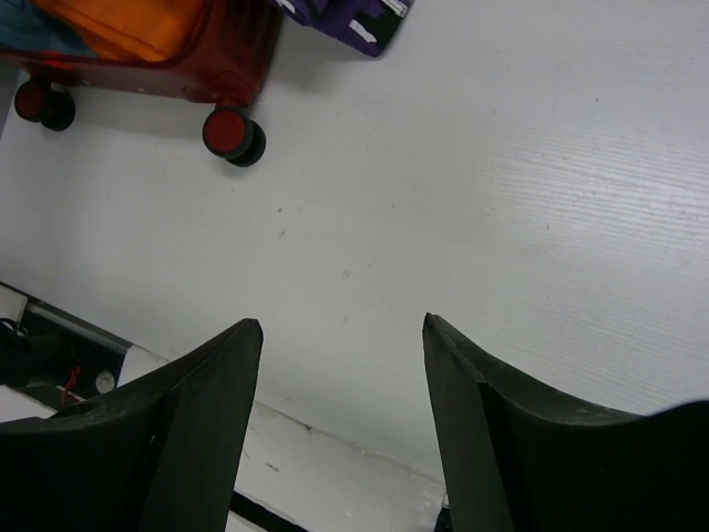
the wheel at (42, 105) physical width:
48 millimeters
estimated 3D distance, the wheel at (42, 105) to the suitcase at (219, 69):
322 millimeters
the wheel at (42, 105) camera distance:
578 millimeters
